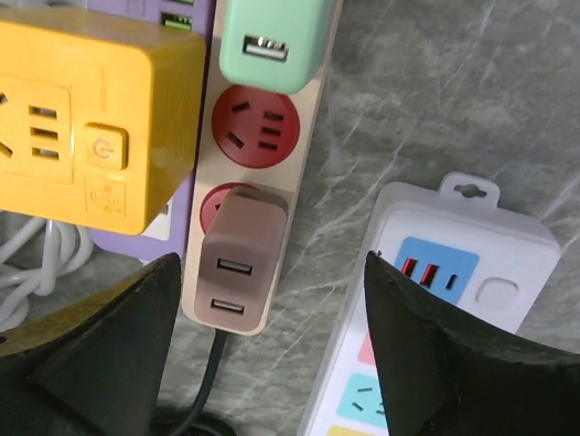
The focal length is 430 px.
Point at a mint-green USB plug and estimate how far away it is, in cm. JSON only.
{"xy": [276, 11], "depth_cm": 11.2}
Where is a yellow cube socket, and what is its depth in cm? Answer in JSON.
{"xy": [67, 115], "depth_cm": 12.2}
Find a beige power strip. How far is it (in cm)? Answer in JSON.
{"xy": [256, 147], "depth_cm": 18.2}
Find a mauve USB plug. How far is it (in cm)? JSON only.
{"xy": [242, 262], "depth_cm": 15.1}
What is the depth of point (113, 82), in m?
0.12
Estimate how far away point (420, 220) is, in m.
0.18
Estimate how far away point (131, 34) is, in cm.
13.1
